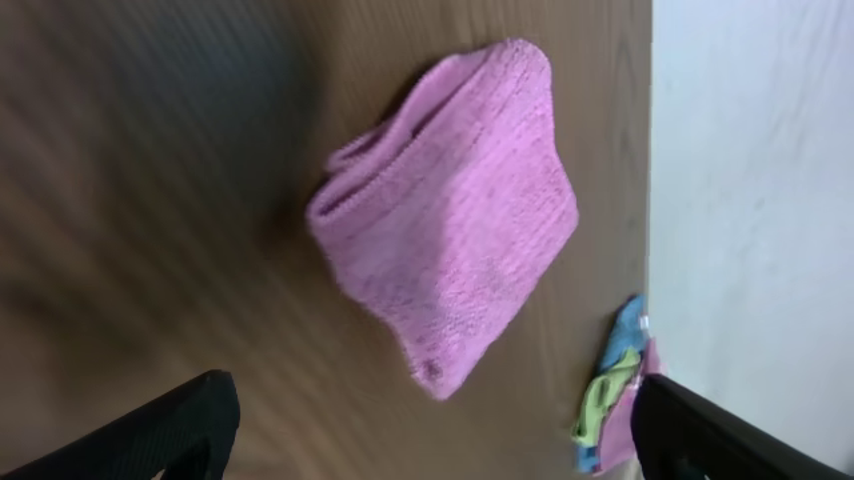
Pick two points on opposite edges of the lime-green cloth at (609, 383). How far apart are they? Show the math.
Actual size ≈ 14.1 cm
Edges: (577, 443), (629, 348)
Size in pixels = √((629 − 577)² + (443 − 348)²) = 108 px
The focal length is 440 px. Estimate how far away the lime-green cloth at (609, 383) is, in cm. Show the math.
Distance = focal length × actual size / size in pixels = 440 × 14.1 / 108 = 57.4 cm
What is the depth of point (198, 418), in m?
0.083
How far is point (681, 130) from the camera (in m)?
0.569
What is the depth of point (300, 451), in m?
0.187
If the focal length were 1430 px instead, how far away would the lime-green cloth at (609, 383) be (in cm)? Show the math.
Distance = focal length × actual size / size in pixels = 1430 × 14.1 / 108 = 186.7 cm
